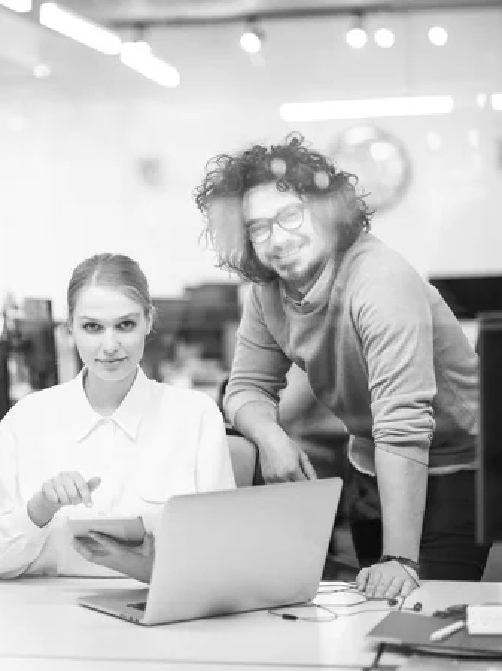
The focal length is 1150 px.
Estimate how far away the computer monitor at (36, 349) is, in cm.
426.6
